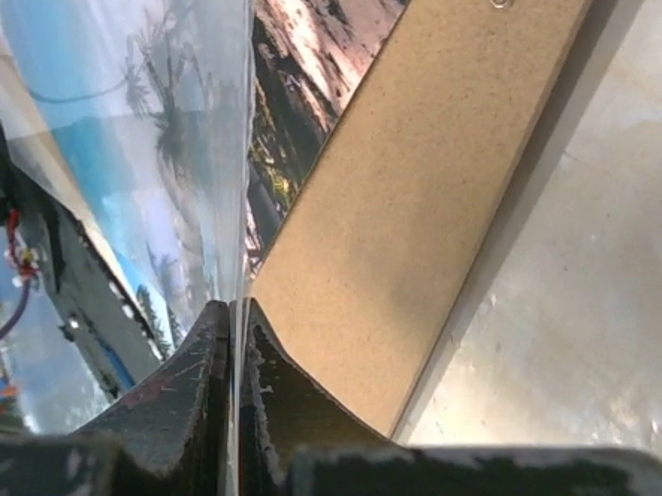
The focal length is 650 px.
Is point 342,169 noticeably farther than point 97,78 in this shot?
No

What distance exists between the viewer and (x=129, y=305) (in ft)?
1.12

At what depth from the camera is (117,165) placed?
0.27 meters

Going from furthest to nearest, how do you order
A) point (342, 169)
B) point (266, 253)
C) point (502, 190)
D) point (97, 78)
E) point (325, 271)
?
point (97, 78) → point (266, 253) → point (325, 271) → point (342, 169) → point (502, 190)

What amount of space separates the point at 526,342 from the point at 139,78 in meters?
0.16

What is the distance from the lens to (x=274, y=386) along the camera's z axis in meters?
0.09

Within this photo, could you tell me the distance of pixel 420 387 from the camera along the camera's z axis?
162 mm

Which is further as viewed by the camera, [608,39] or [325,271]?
[325,271]

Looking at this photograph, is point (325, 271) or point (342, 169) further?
point (325, 271)

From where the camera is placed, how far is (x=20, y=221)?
1.507 ft

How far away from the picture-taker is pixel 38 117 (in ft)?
1.15

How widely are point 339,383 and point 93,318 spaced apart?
0.862ft

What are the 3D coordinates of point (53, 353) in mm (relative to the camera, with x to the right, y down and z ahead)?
(-238, 91, 532)

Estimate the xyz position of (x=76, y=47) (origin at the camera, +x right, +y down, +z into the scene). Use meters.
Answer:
(-0.111, -0.088, 0.268)

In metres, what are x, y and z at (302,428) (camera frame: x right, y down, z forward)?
(-0.004, 0.022, 0.079)

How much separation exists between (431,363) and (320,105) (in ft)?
0.21

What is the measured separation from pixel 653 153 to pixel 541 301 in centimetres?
3.6

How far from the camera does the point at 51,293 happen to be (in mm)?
456

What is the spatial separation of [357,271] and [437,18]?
0.07 metres

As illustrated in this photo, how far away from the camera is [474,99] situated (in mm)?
118

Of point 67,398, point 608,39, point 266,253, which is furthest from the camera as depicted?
point 67,398

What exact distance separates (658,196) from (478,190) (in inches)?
1.22

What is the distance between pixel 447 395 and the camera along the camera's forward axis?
0.509ft
